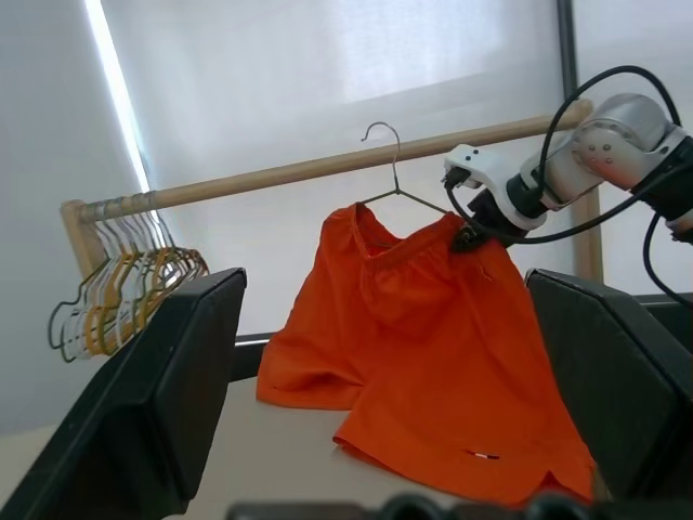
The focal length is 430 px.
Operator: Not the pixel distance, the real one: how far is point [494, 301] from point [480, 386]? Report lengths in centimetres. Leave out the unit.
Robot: 9.4
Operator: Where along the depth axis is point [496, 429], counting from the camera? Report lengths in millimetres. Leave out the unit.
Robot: 415
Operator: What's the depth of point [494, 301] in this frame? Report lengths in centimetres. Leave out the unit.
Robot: 47.1
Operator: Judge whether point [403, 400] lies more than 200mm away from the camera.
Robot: Yes
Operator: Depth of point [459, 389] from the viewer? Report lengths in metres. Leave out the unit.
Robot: 0.474
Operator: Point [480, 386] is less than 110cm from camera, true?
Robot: Yes
